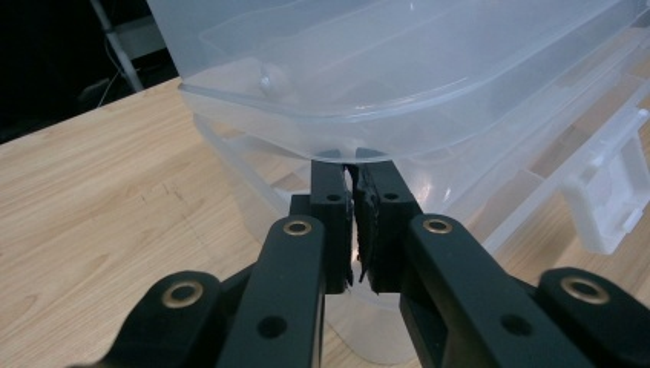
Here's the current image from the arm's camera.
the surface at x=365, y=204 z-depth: 3.7 in.
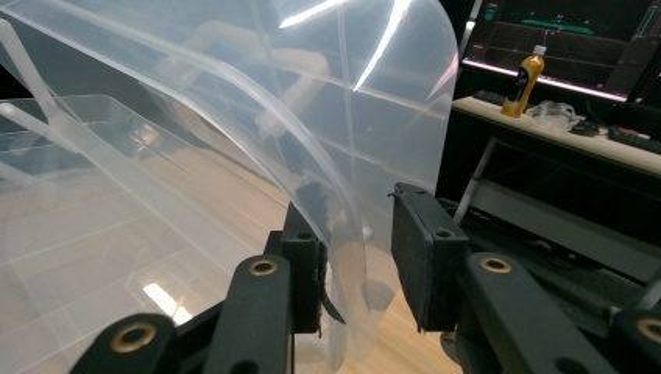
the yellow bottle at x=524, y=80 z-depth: 43.1 in.
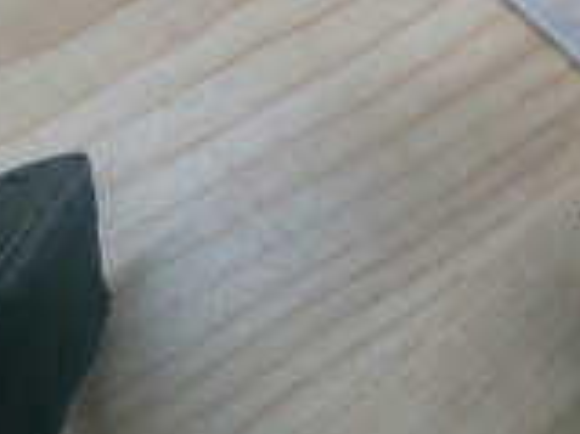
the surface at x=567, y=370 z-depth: 4.1 in.
